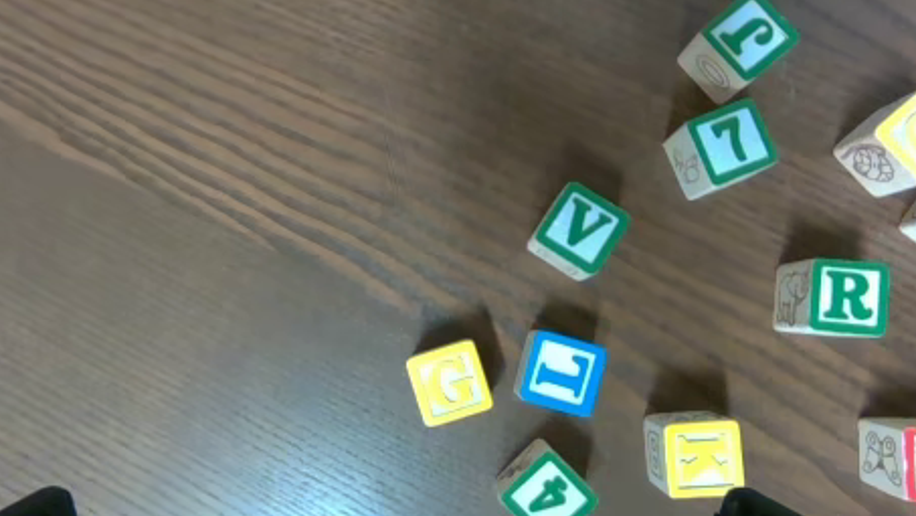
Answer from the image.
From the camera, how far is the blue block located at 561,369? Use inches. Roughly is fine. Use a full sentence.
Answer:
Along the camera's viewing axis, the blue block located at 561,369 is 11 in out.
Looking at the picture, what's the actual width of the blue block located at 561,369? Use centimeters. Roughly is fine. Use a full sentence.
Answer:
The span of the blue block located at 561,369 from edge to edge is 3 cm.
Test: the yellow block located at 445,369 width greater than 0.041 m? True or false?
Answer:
false
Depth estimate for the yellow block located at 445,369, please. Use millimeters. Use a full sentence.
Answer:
Relative to the camera, the yellow block located at 445,369 sits at a depth of 276 mm.
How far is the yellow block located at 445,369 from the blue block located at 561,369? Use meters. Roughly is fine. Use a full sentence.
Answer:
The yellow block located at 445,369 and the blue block located at 561,369 sit about 0.05 m from each other.
